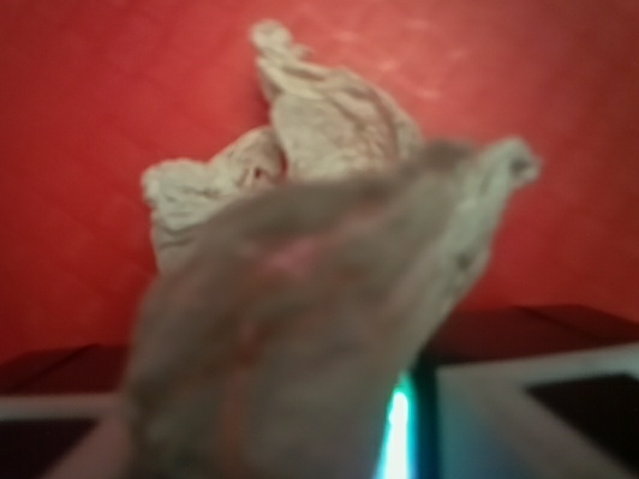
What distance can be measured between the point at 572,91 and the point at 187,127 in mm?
69

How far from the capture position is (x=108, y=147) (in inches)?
2.61

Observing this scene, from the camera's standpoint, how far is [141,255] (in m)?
0.068

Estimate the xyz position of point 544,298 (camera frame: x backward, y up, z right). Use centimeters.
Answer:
(-7.1, -1.1, 4.1)

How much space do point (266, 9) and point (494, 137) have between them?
0.046m

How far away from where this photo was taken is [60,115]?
0.215ft

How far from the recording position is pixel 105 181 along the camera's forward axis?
6.7cm

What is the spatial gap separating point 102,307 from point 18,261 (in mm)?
18

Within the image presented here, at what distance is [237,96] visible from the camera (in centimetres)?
6.7

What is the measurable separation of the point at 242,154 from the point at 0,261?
4.9 cm

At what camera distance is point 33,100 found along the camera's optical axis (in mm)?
65

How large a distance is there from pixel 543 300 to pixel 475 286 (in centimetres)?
1.5

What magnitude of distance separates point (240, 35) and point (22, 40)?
1.58 inches

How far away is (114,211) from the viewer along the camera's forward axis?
6.7cm

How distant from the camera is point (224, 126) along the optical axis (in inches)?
2.64

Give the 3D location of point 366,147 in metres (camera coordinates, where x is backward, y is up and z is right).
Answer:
(-0.060, 0.014, 0.007)

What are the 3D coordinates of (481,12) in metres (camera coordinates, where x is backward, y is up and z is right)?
(-0.068, 0.040, 0.029)

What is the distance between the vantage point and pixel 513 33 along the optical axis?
0.068 meters
